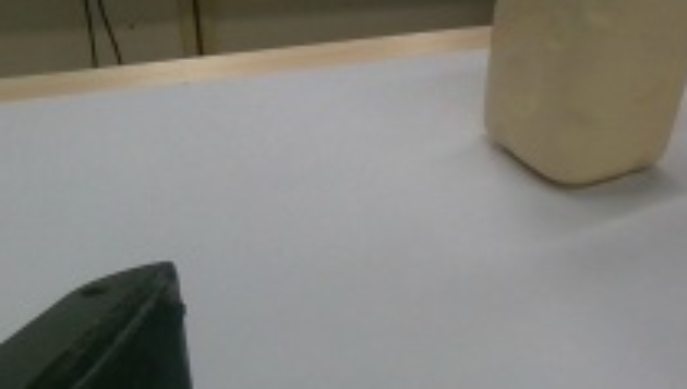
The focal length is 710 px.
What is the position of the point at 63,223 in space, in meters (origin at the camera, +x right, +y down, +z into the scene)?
(-0.115, 0.013, 0.317)

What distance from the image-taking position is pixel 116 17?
1.454 meters

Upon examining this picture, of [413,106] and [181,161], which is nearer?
[181,161]

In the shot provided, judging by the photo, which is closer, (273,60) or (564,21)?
(564,21)

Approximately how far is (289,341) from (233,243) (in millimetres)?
65

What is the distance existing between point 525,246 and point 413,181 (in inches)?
2.79

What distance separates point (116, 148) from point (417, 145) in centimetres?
15.2

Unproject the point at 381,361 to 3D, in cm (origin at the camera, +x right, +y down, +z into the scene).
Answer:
(1.3, 5.8, 24.4)

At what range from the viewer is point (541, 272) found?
286 mm

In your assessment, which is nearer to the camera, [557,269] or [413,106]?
[557,269]

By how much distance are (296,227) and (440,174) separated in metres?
0.084

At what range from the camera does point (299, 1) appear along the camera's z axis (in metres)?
1.608

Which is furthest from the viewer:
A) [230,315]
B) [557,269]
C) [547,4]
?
[547,4]

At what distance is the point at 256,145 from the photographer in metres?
0.381

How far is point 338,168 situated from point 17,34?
1.207m

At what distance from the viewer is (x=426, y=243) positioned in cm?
30.5

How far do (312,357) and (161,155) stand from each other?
6.49 inches

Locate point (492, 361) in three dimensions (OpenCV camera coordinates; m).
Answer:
(0.053, 0.059, 0.243)

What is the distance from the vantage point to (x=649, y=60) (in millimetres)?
312

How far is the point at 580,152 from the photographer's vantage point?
32.8cm

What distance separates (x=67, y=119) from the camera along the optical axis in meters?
0.400

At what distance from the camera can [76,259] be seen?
296 mm

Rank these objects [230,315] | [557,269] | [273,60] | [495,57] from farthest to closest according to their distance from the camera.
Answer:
[273,60] → [495,57] → [557,269] → [230,315]
